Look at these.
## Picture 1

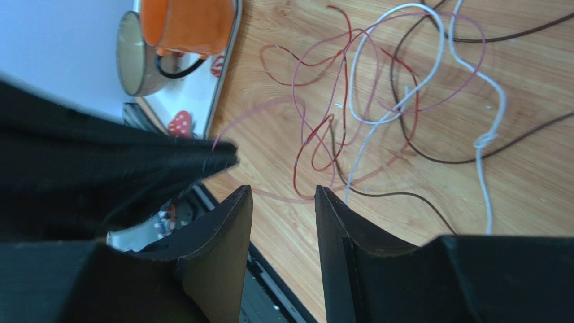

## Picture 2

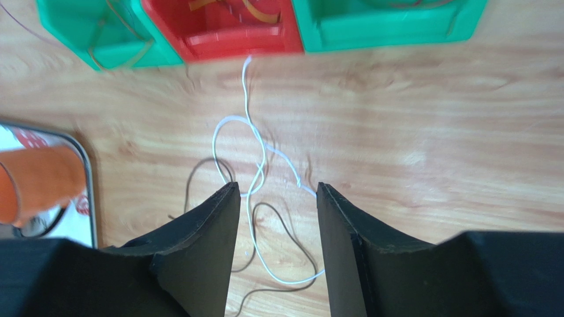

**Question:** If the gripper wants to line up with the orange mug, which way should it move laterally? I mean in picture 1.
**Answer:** Left

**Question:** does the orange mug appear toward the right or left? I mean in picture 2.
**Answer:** Left

